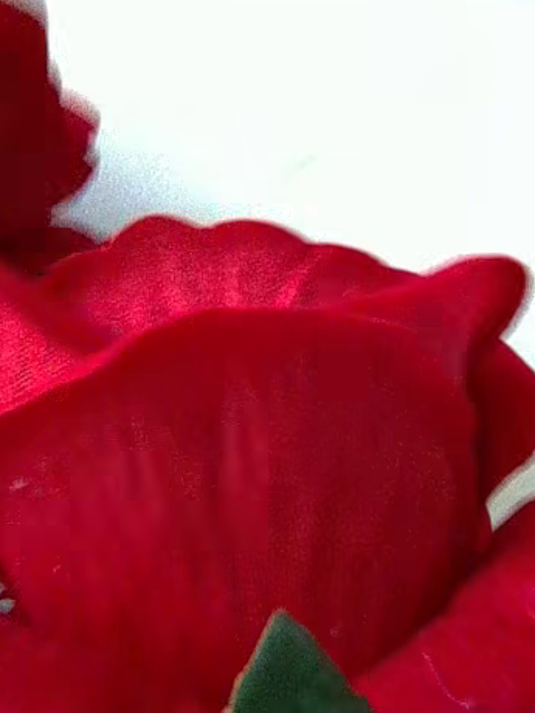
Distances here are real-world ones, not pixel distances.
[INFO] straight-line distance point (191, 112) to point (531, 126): 8.1 cm.
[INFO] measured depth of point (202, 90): 15.0 cm.
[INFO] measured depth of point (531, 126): 15.1 cm.
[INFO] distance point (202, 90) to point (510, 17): 7.7 cm.
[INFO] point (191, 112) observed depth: 14.9 cm.
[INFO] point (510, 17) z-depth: 15.6 cm.
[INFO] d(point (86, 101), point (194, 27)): 3.2 cm.
